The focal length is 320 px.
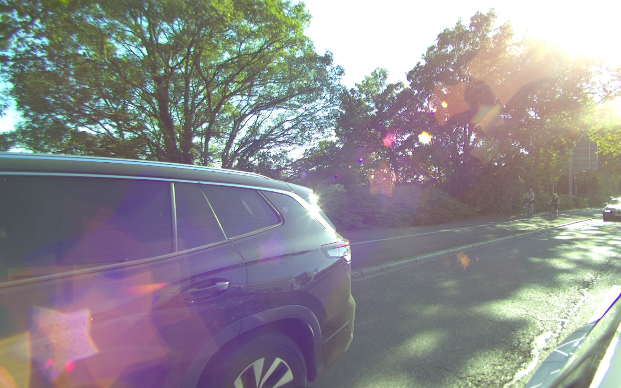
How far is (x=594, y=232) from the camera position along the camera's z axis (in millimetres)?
12541

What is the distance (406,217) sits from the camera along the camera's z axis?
14.1 metres

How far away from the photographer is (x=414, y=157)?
19.5m

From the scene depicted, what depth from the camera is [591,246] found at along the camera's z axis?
899 centimetres

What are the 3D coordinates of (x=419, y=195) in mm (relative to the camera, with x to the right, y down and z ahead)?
(5422, 217, 15399)

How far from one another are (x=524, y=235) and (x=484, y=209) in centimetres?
1060

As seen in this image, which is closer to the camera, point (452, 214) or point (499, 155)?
point (452, 214)

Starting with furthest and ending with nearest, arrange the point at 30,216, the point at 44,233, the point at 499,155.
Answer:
the point at 499,155 → the point at 44,233 → the point at 30,216

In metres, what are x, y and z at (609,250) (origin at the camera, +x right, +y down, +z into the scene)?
(8.05, 1.53, 8.53)

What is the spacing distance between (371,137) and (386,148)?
4279 mm

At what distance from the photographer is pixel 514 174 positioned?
23.0 meters

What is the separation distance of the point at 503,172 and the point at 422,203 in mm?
10044

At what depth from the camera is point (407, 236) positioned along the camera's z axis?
997 centimetres

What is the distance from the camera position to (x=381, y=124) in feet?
69.6

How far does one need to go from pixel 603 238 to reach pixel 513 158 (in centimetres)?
1103

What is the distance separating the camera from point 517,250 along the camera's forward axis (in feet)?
27.5

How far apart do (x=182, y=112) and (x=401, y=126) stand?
15126 mm

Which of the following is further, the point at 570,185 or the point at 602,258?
the point at 570,185

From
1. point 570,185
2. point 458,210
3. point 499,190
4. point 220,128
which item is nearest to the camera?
point 220,128

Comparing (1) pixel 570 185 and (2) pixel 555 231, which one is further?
(1) pixel 570 185

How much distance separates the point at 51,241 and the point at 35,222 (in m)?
1.16

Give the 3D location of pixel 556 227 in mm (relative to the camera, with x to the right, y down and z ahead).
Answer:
(11382, 1613, 14621)

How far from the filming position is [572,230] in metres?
12.9
